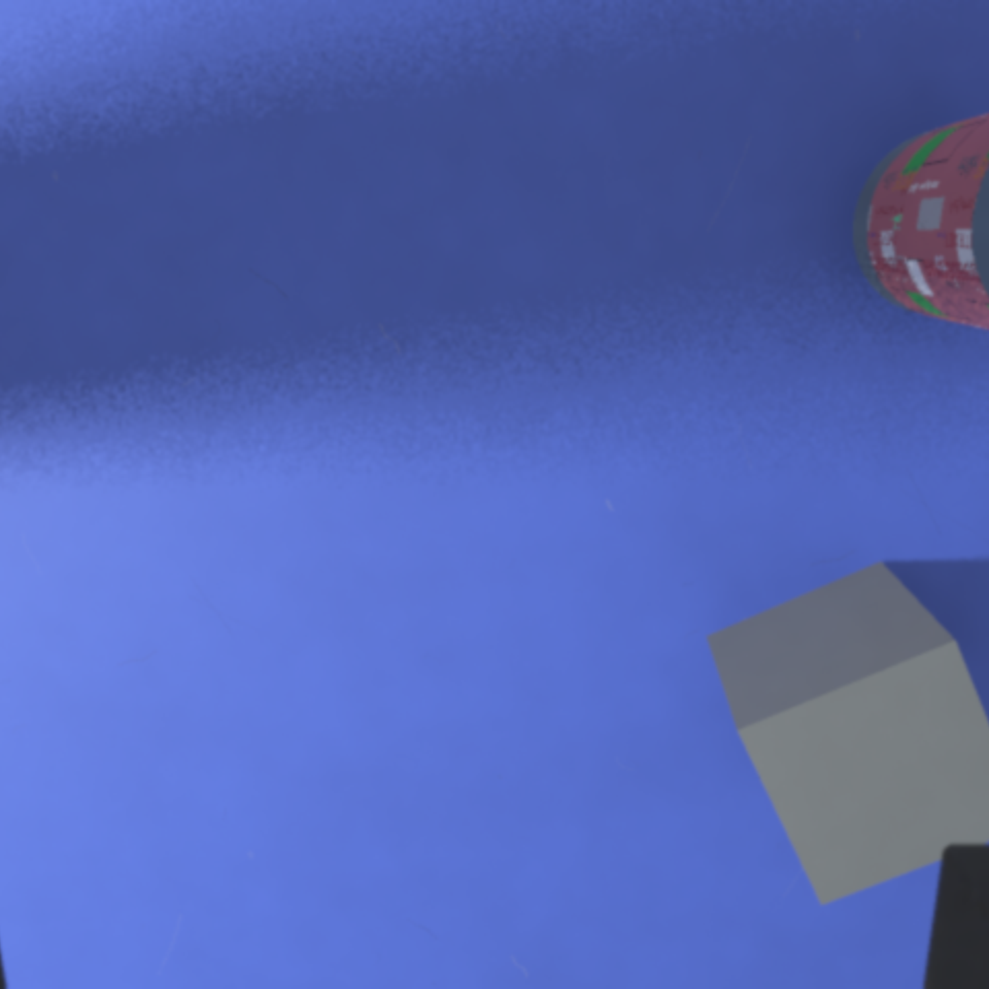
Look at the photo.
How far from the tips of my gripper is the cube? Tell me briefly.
Around 20.0 cm, I'd say.
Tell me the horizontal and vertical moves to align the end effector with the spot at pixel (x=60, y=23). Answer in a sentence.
Move 14.3 cm left and 12.5 cm up.
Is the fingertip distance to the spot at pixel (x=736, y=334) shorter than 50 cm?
yes
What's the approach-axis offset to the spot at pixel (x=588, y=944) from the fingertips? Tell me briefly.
Around 22.7 cm forward.
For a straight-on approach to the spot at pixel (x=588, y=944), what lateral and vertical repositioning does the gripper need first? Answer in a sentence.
I'd say 1.7 cm right and 20.1 cm down.
